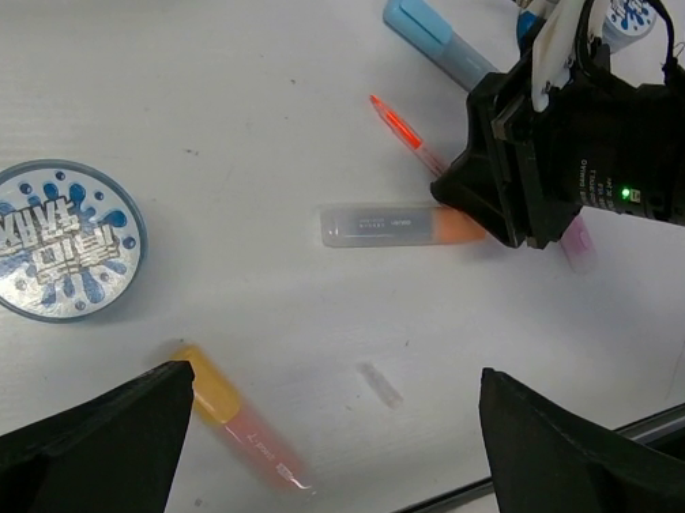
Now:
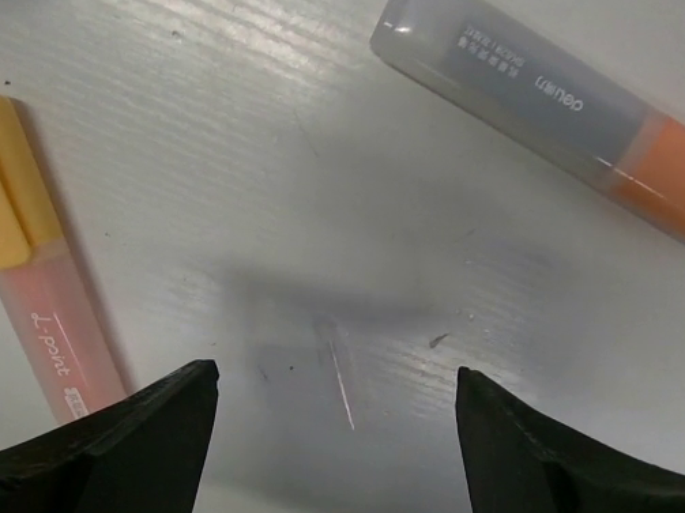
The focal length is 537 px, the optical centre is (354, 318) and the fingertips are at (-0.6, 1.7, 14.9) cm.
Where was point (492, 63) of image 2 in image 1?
[374, 226]
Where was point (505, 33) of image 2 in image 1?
[373, 213]
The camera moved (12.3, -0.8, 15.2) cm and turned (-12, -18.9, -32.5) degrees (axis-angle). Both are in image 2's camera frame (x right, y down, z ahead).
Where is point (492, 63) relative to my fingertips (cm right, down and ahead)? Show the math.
Match in image 1: (374, 226)
Lens distortion: small
Corrected for the turn = (374, 226) rotated by (12, 18.9, 32.5) degrees = (648, 180)
Disparity in x = 648 − 492 = 156 px
Pixels from centre = 648 − 354 = 294 px
Depth = (focal length × move right − pixels from centre × move ahead) ÷ disparity = (537 × 12.3 − 294 × 15.2) ÷ 156 = (6605.1 − 4468.8) ÷ 156 = 2136.3 ÷ 156 = 13.7 cm
Right of the camera = (x − centre x) × depth ÷ focal length = (492 − 354) × 13.7 ÷ 537 = 3.5 cm
Down from the camera = (y − centre y) × depth ÷ focal length = (63 − 318) × 13.7 ÷ 537 = -6.5 cm
From the fingertips = (right, down, depth) − fingertips = (3.5, -6.5, 13.7) − (-0.6, 1.7, 14.9) = (4.1, -8.2, -1.2) cm
Between the fingers? no
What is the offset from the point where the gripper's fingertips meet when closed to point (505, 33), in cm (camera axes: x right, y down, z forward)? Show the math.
Match in image 1: (373, 213)
Lens distortion: small
Corrected for the turn = (373, 213) rotated by (12, 18.9, 32.5) degrees = (656, 166)
Disparity in x = 656 − 505 = 151 px
Pixels from centre = 656 − 354 = 302 px
Depth = (focal length × move right − pixels from centre × move ahead) ÷ disparity = (537 × 12.3 − 302 × 15.2) ÷ 151 = (6605.1 − 4590.4) ÷ 151 = 2014.7 ÷ 151 = 13.3 cm
Right of the camera = (x − centre x) × depth ÷ focal length = (505 − 354) × 13.3 ÷ 537 = 3.7 cm
Down from the camera = (y − centre y) × depth ÷ focal length = (33 − 318) × 13.3 ÷ 537 = -7.1 cm
From the fingertips = (right, down, depth) − fingertips = (3.7, -7.1, 13.3) − (-0.6, 1.7, 14.9) = (4.3, -8.8, -1.6) cm
Between the fingers? no
